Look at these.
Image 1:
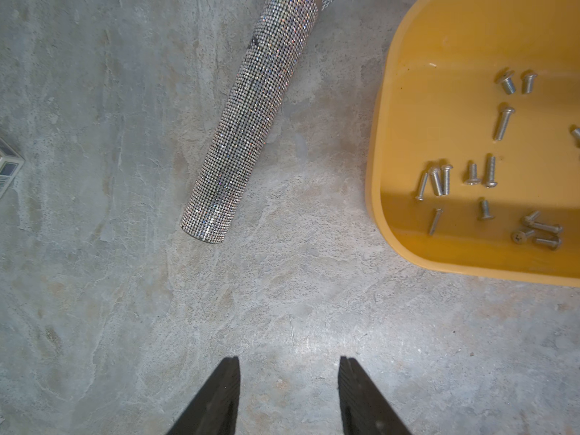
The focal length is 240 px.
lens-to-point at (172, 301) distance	23.4 cm
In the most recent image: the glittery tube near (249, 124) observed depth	18.3 cm
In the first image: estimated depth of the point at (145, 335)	23.8 cm
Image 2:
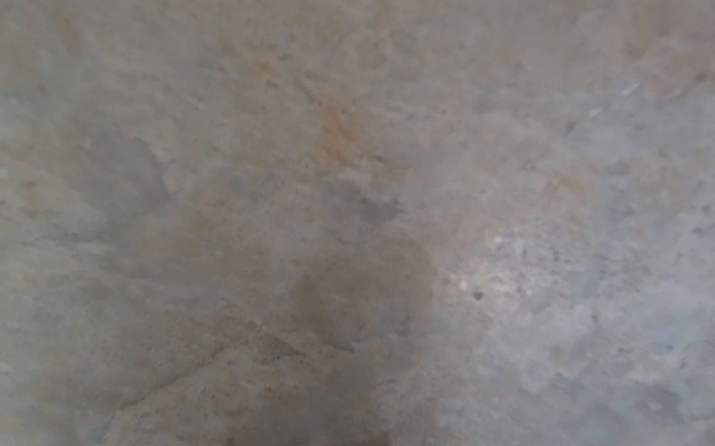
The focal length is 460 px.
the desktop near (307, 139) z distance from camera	7.1 cm
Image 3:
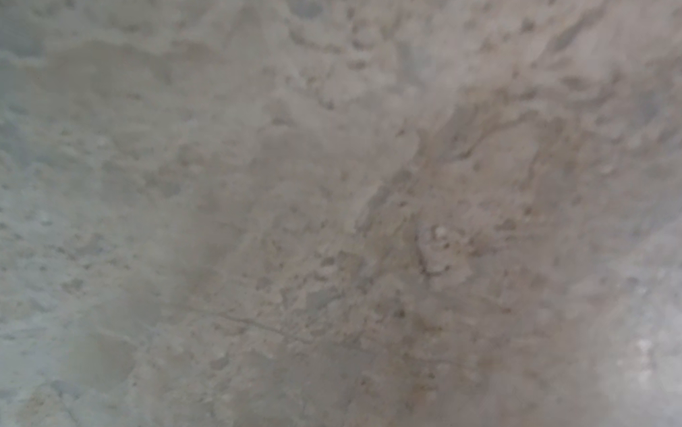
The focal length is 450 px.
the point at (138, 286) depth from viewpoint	8.6 cm
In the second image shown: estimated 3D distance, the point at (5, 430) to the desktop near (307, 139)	8.3 cm
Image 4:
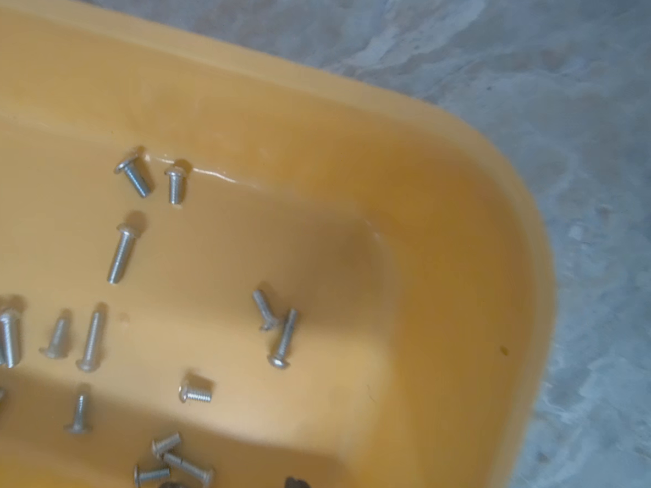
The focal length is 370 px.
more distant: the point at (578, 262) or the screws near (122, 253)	the point at (578, 262)
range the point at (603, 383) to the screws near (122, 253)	21.0 cm
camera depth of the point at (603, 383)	18.6 cm
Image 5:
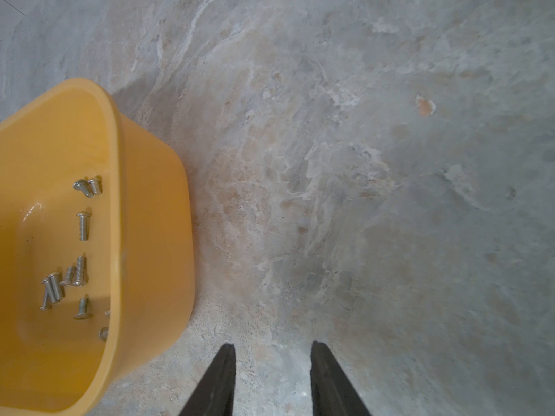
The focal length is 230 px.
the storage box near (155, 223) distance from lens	12.4 cm
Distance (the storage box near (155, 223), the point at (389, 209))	12.5 cm
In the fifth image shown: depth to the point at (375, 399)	11.3 cm
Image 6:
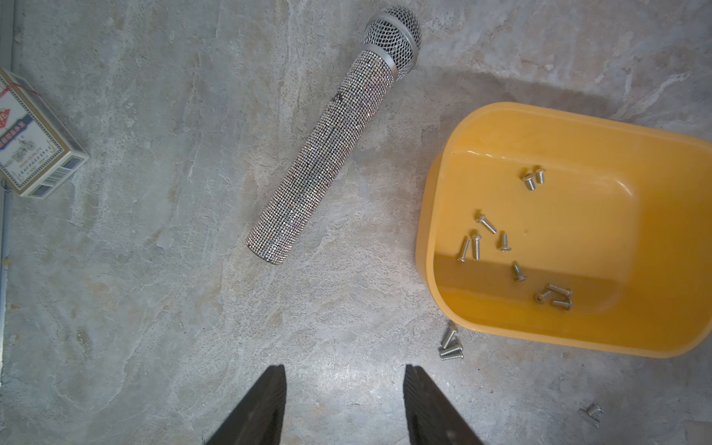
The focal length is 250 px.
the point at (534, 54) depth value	24.8 cm
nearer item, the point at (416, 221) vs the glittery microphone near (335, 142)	the glittery microphone near (335, 142)
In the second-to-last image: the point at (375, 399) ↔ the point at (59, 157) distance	26.9 cm
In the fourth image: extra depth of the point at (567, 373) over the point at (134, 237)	4.1 cm
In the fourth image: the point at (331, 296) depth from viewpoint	16.1 cm
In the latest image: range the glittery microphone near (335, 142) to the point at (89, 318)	28.3 cm
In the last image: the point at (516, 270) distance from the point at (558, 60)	20.1 cm
